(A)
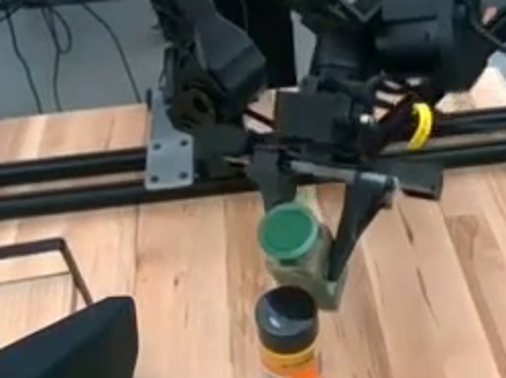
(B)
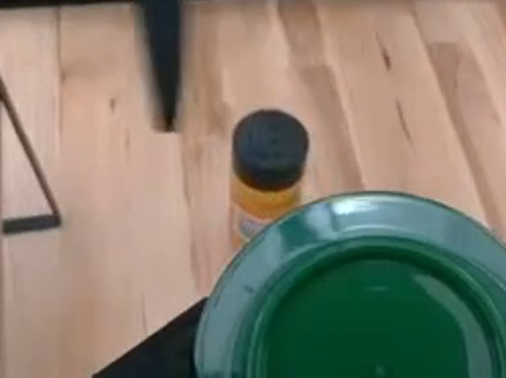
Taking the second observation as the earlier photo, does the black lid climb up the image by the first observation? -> No
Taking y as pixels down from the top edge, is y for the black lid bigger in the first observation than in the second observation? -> Yes
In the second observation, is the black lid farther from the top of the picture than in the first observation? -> No
